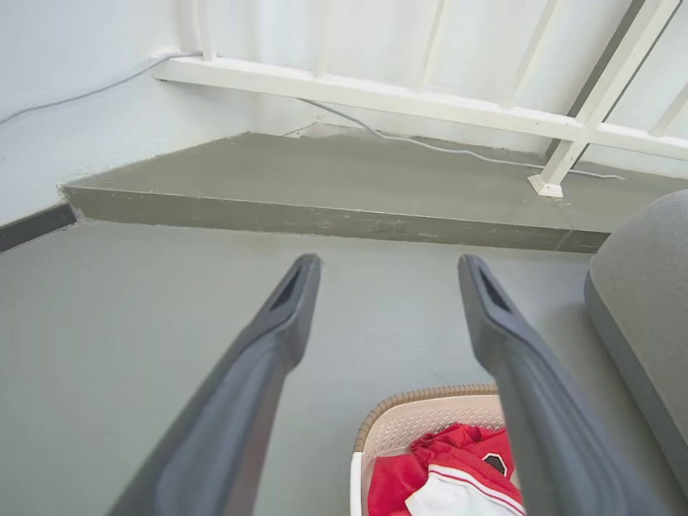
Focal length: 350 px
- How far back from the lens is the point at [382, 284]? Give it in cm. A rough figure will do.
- Around 65cm
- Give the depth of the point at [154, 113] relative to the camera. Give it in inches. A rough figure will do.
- Around 25in
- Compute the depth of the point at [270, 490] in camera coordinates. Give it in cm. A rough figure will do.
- Around 42cm
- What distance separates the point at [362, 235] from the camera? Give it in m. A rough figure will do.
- Around 0.72m
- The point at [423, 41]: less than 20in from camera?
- No
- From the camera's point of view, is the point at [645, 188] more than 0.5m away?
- Yes
